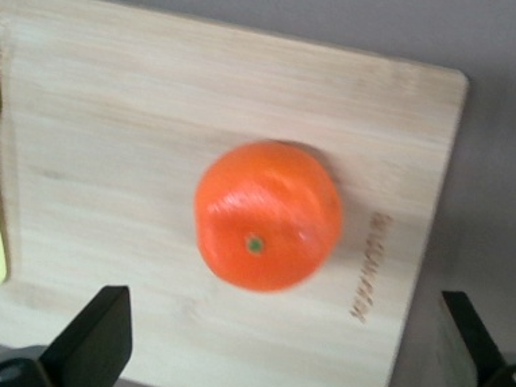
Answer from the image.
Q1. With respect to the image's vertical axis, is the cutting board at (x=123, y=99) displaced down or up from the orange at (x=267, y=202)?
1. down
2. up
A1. 2.

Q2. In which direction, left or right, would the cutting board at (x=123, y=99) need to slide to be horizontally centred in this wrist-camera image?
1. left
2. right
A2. 2.

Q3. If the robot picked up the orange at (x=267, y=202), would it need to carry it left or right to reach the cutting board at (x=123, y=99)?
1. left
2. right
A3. 1.

